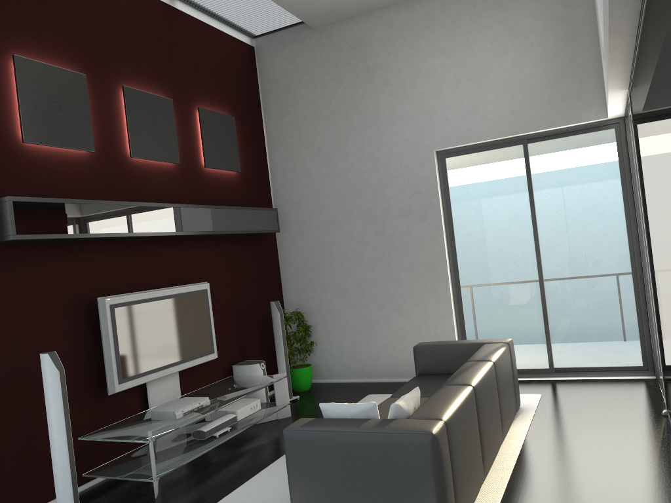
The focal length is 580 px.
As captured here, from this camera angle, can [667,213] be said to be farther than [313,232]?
No

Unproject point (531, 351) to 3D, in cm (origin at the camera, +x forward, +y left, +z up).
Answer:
(651, -219, -112)

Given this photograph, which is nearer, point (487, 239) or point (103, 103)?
point (103, 103)

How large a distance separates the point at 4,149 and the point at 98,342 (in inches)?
67.1

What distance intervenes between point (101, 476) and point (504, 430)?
3.16 meters

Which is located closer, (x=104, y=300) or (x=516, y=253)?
(x=104, y=300)

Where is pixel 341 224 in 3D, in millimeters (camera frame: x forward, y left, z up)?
(7320, -70, 334)

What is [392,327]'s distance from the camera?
7086 mm

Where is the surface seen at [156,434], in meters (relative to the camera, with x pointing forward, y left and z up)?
(4.40, 1.36, -1.39)

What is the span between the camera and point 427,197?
22.4 ft

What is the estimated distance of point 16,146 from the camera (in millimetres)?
4418

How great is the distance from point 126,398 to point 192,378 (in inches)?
35.3

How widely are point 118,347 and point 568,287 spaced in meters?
4.62

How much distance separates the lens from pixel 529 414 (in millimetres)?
5189

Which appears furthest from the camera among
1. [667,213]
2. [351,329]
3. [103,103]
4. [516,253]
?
[351,329]

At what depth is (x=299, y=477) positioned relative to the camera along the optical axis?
3286 mm

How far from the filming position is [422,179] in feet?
22.5

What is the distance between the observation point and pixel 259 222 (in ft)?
22.4

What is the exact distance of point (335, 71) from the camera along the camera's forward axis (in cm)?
726

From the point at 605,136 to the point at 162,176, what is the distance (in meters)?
4.62

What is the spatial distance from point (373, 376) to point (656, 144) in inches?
190

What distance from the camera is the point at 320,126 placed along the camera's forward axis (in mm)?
7380

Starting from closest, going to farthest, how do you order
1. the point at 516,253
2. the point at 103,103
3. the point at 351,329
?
the point at 103,103, the point at 516,253, the point at 351,329
